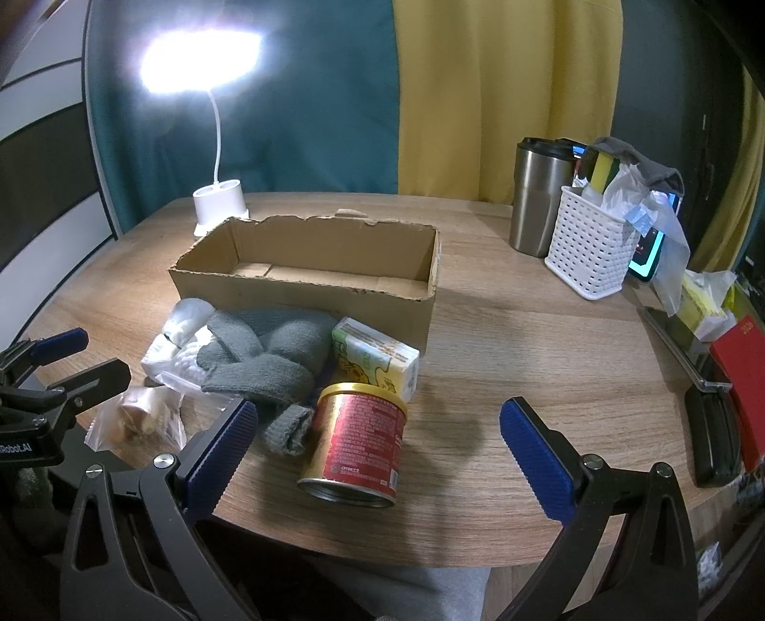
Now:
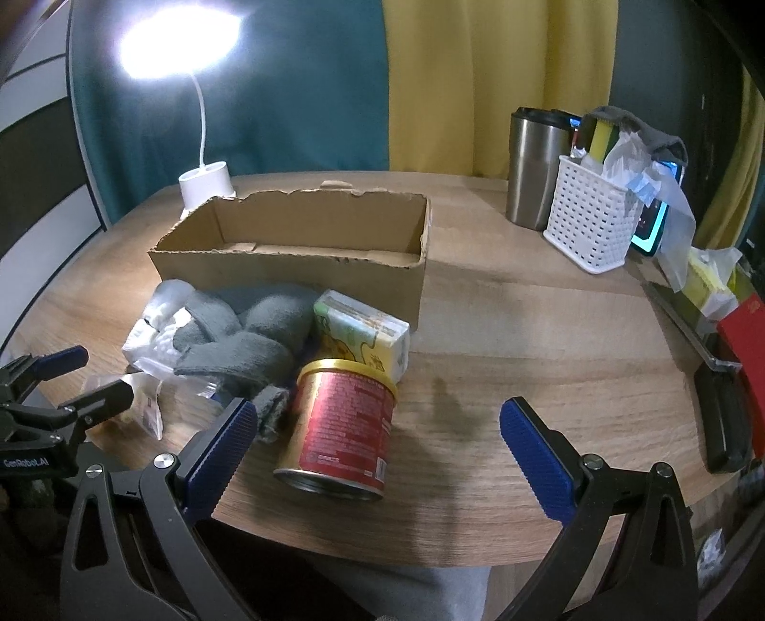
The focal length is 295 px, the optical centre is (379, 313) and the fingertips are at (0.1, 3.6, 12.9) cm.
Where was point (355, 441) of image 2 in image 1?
[373, 454]
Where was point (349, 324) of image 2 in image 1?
[366, 350]
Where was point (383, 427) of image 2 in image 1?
[396, 442]
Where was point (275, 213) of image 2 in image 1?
[290, 237]
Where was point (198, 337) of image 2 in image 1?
[222, 357]
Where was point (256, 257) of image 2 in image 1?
[278, 284]
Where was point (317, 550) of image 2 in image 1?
[329, 552]
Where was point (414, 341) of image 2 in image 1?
[423, 365]
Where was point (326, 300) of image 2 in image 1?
[344, 327]
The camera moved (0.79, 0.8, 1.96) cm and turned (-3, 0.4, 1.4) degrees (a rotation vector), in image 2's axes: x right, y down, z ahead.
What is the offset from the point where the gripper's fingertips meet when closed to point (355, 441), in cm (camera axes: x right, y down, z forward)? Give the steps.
Same point in image 1: (373, 454)
Lens distortion: small
Corrected for the turn = (373, 454) rotated by (3, -0.4, -1.4) degrees = (374, 436)
Parallax in x = 374 - 355 = 19 px
Pixels from centre = 374 - 379 = -5 px
Depth = (focal length · move right - pixels from centre · move ahead) / parallax = (295 · 0.79 - (-5) · 1.96) / 19 = (233.05 - (-9.8)) / 19 = 242.85 / 19 = 12.8 cm
Right of the camera ≈ -1.1 cm
Down from the camera ≈ 6.0 cm
Offset = (right, down, depth) - fingertips = (-1.1, 6.0, 12.8) - (0.1, 3.6, 12.9) = (-1.2, 2.4, -0.1) cm
Between the fingers? no
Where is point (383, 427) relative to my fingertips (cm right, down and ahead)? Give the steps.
Same point in image 1: (396, 442)
Lens distortion: too large to triangulate
Estimated depth ≈ 13.4 cm
Right of the camera ≈ 0.2 cm
Down from the camera ≈ 5.5 cm
Offset = (right, down, depth) - fingertips = (0.2, 5.5, 13.4) - (0.1, 3.6, 12.9) = (0.1, 1.9, 0.5) cm
Between the fingers? no
